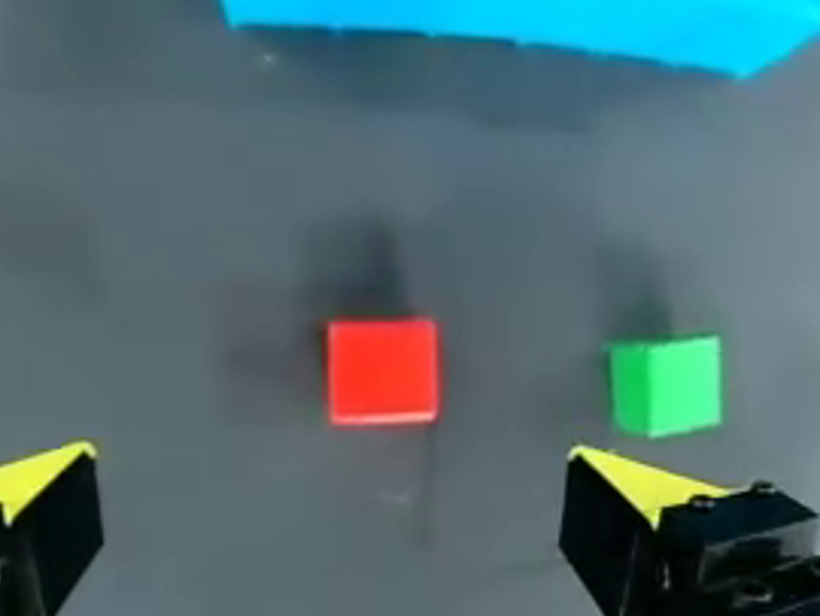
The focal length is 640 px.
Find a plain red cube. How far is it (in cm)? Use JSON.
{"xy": [381, 359], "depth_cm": 17.9}
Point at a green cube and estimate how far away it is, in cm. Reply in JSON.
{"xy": [663, 386], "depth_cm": 18.3}
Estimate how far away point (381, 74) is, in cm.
22.3
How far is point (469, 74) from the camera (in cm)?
22.5
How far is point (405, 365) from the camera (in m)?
0.179
